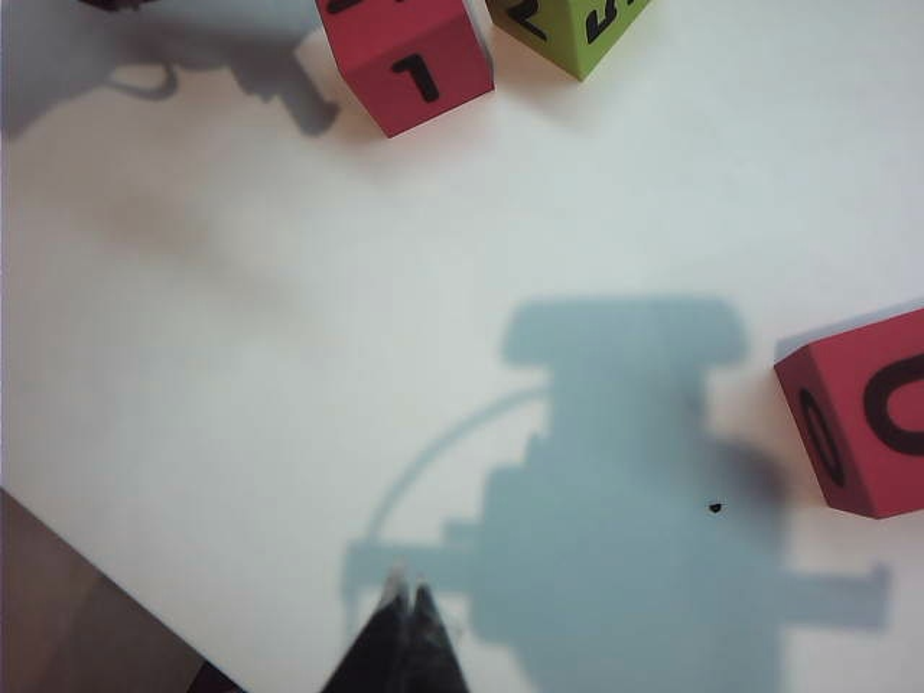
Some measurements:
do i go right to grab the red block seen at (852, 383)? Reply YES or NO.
YES
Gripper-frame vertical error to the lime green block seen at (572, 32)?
Move the gripper 5.3 cm up.
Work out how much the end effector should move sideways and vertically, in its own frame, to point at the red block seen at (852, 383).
Move the gripper 11.0 cm right and 2.1 cm down.
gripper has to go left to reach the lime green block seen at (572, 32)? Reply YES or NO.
NO
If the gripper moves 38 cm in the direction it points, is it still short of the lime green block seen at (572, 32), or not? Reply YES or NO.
NO
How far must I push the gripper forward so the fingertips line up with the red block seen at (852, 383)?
8.7 cm more.
